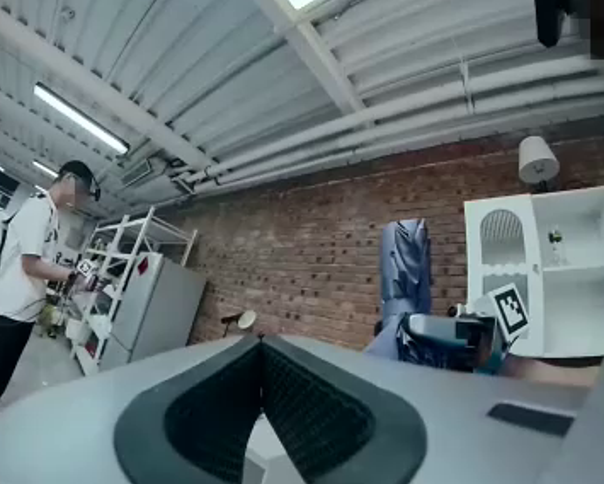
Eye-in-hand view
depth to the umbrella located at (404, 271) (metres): 0.30
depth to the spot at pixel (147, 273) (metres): 1.97
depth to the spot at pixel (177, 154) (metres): 2.65
